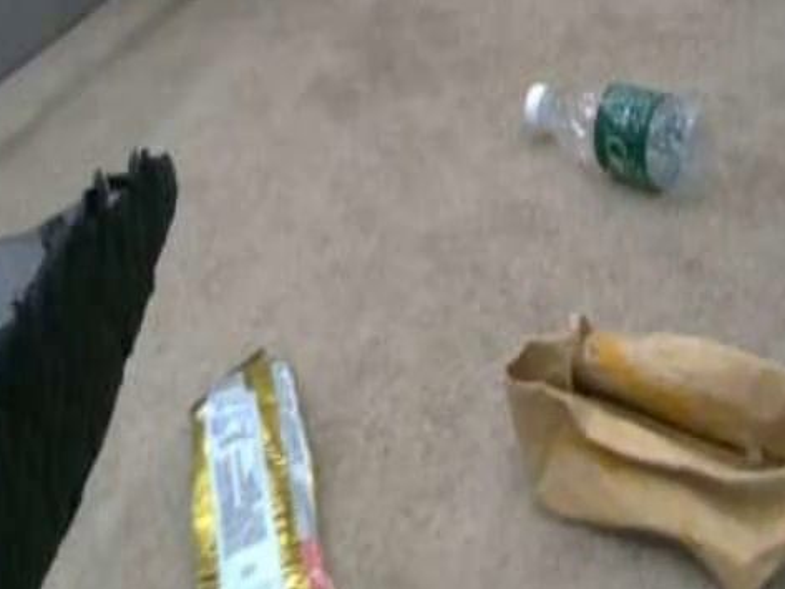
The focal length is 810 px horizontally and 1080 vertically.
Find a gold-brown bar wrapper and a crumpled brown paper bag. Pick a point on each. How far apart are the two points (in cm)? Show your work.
Gold-brown bar wrapper: pixel (261, 511), depth ≈ 46.8 cm
Crumpled brown paper bag: pixel (682, 437), depth ≈ 44.0 cm
Gap across the image ≈ 23.9 cm
Depth gap = 46.8 − 44.0 = 2.8 cm
Straight-line distance = √(gap across the image² + depth gap²) = √(23.9² + 2.8²) = 24.1 cm
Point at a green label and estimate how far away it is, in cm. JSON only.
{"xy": [623, 133], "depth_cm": 67.0}
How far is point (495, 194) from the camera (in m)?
0.72
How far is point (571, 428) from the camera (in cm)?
45.0
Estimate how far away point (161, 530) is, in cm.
50.9
